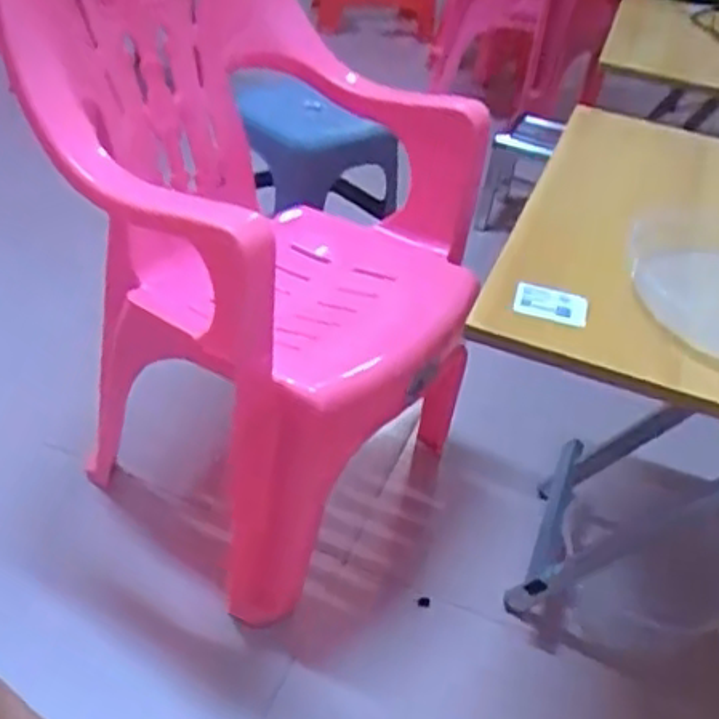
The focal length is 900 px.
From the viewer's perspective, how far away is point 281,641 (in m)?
1.209

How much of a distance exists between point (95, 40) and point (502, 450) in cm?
81.2

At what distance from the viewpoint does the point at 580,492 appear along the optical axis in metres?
1.306

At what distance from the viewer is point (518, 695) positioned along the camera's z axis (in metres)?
1.118

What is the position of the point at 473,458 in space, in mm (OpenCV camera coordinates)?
(172, 151, 1375)

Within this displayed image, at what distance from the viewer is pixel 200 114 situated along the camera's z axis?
1.374 metres

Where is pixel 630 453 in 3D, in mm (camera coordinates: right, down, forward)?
(360, 126, 1215)

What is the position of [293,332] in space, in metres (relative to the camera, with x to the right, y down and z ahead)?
(-0.079, -0.032, 1.068)

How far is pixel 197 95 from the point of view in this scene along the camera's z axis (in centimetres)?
137.9

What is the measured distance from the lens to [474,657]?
113.5 cm

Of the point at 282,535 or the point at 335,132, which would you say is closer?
the point at 282,535

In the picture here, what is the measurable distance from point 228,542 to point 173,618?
146 mm

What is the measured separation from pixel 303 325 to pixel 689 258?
452 mm

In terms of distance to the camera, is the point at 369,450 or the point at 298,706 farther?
the point at 369,450

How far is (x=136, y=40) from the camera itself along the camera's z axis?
1151mm

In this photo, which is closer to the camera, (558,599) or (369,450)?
(558,599)

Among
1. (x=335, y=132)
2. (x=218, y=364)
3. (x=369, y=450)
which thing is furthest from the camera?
(x=335, y=132)

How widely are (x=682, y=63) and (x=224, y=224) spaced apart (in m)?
1.273

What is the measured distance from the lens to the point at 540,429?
132.5cm

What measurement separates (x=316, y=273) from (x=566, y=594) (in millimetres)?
529

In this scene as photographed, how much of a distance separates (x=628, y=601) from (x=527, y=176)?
107.9cm

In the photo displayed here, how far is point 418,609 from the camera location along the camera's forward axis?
1147 mm

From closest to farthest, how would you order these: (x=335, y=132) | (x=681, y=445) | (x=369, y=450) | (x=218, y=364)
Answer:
(x=218, y=364) < (x=681, y=445) < (x=369, y=450) < (x=335, y=132)
